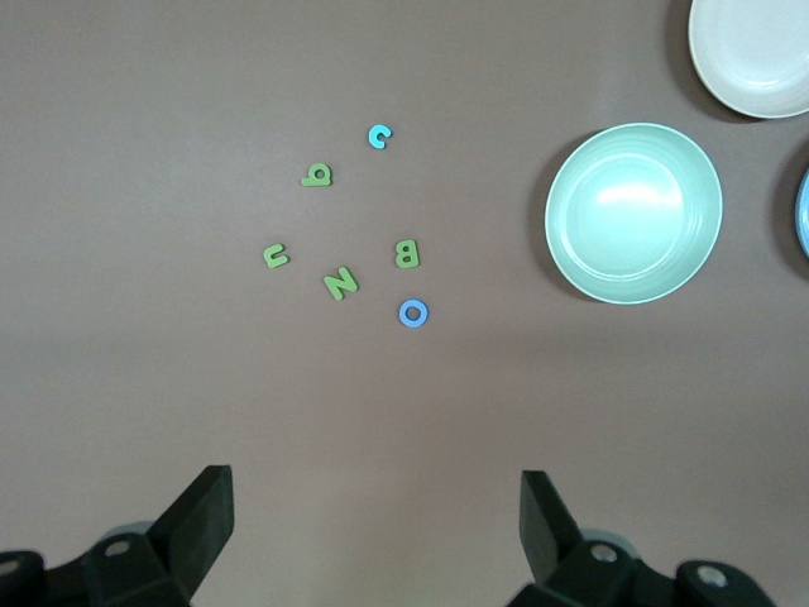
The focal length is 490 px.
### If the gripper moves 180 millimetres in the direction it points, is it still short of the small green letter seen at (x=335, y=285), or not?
yep

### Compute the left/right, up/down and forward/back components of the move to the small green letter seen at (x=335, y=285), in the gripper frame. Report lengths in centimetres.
left: 7.6 centimetres, up: 5.4 centimetres and forward: 41.8 centimetres

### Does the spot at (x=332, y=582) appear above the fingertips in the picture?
nope

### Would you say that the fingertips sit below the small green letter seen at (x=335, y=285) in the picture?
yep

